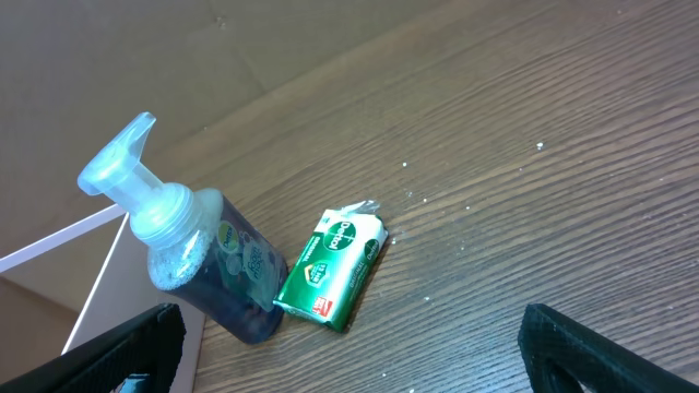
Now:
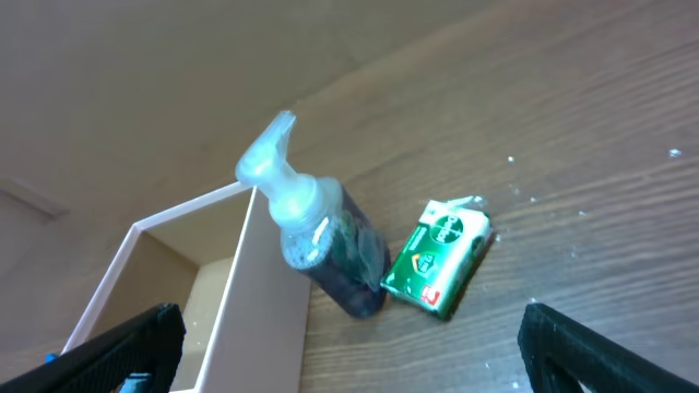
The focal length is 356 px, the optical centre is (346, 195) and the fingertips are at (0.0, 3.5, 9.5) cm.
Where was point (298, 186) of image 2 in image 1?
[162, 195]
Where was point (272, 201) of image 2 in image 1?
[132, 214]
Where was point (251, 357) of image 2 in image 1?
out of view
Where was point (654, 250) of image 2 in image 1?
[530, 234]
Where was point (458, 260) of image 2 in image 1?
[351, 266]
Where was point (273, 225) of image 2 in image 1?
[139, 244]
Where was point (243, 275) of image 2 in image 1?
[101, 305]
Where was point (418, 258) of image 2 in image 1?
[311, 268]
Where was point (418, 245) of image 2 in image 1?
[311, 255]
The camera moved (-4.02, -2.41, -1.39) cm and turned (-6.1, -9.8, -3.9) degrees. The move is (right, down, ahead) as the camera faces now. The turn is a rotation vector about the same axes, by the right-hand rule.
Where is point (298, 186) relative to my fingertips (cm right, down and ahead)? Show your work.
Match in image 1: (162, 195)
Lens distortion: small
Corrected for the turn = (162, 195) rotated by (6.1, 9.8, 3.9) degrees = (234, 148)
Disparity in x = 234 − 298 = -64 px
Pixels from centre = 234 − 346 = -112 px
Depth = (focal length × move right − pixels from centre × move ahead) ÷ disparity = (356 × (-4.02) − (-112) × (-1.39)) ÷ (-64) = (-1431.12 − 155.68) ÷ (-64) = -1586.8 ÷ (-64) = 24.8 cm
Right of the camera = (x − centre x) × depth ÷ focal length = (298 − 346) × 24.8 ÷ 356 = -3.3 cm
Down from the camera = (y − centre y) × depth ÷ focal length = (186 − 195) × 24.8 ÷ 356 = -0.6 cm
Offset = (right, down, depth) − fingertips = (-3.3, -0.6, 24.8) − (0.0, 3.5, 9.5) = (-3.3, -4.1, 15.3) cm
If I closed now, would that point be between the fingertips? no
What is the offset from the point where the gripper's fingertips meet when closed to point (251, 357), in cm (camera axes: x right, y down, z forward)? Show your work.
Match in image 1: out of view, so can't triangulate
Depth by eye ≈ 25.0 cm
Right of the camera = (x − centre x) × depth ÷ focal length = (251 − 346) × 25.0 ÷ 356 = -6.7 cm
Down from the camera = (y − centre y) × depth ÷ focal length = (357 − 195) × 25.0 ÷ 356 = 11.4 cm
Offset = (right, down, depth) − fingertips = (-6.7, 11.4, 25.0) − (0.0, 3.5, 9.5) = (-6.7, 7.9, 15.5) cm
If I closed now, would that point be between the fingertips? no
